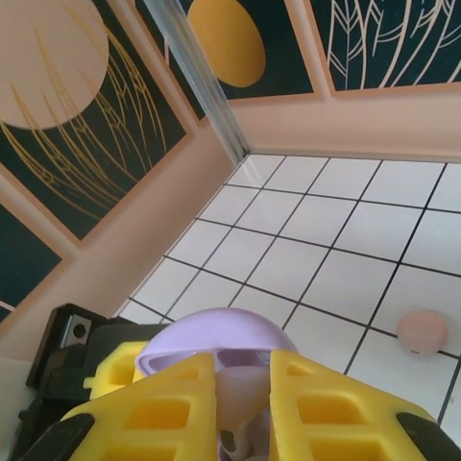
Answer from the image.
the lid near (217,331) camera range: 0.099 meters.
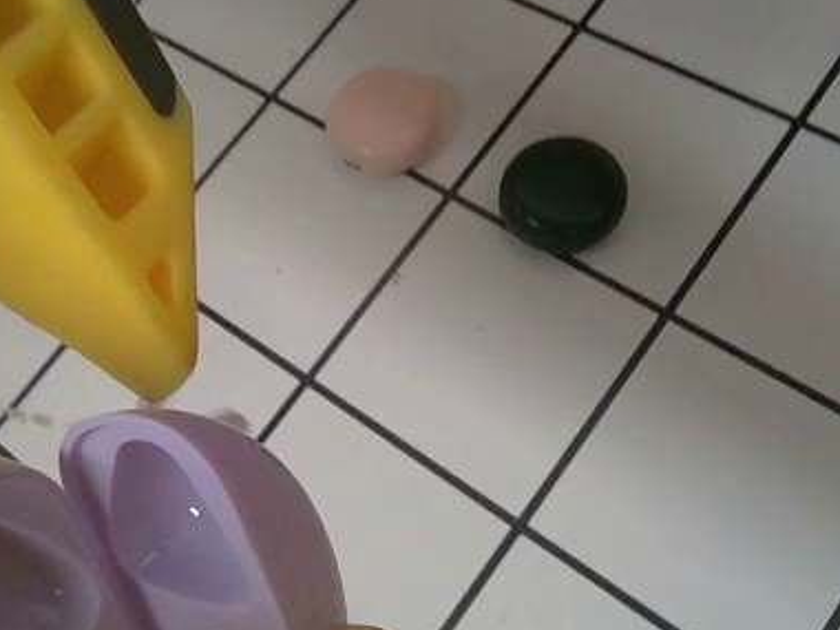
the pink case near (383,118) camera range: 0.367 meters.
